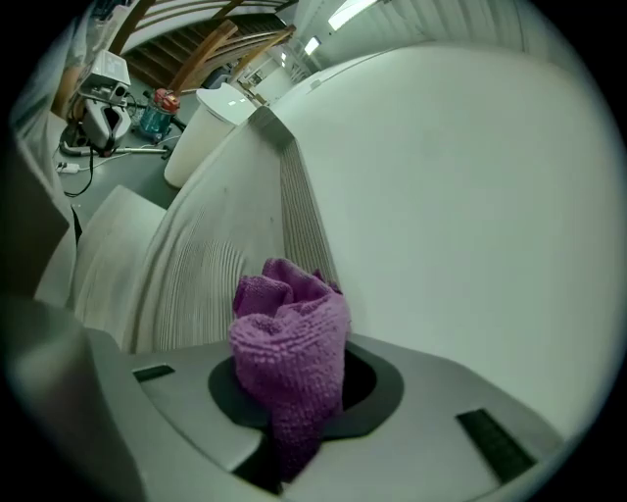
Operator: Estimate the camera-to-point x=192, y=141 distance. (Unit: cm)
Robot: Somewhere near 70.5 cm.
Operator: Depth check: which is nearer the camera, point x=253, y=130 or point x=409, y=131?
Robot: Looks like point x=409, y=131.
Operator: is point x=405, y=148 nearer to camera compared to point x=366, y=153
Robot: Yes
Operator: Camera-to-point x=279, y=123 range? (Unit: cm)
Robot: That's 29.9 cm.
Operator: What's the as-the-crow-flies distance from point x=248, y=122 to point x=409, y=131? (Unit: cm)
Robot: Close to 34.3 cm.
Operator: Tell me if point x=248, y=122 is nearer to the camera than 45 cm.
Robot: Yes
